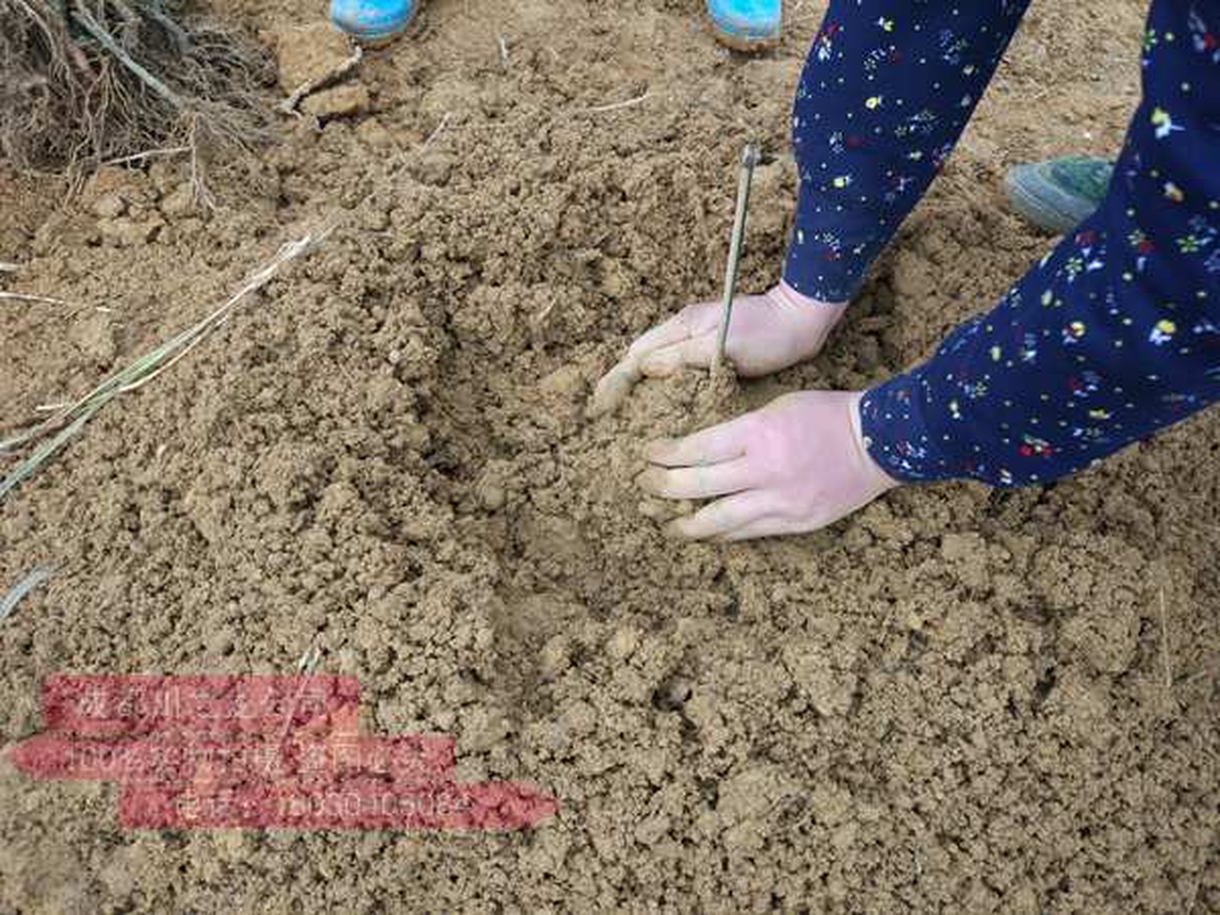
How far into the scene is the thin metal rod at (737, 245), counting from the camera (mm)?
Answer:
About 1172 mm
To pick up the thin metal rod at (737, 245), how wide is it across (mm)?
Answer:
About 7 mm
